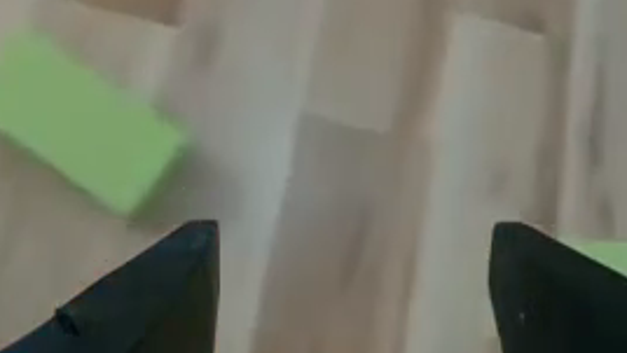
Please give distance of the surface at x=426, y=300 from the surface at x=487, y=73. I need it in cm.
7.8
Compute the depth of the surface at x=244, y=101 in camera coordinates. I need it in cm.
23.2
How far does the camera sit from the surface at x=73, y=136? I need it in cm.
20.8
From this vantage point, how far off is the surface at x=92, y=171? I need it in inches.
8.1
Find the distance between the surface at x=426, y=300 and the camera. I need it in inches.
8.9
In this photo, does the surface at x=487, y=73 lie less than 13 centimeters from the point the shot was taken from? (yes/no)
No.
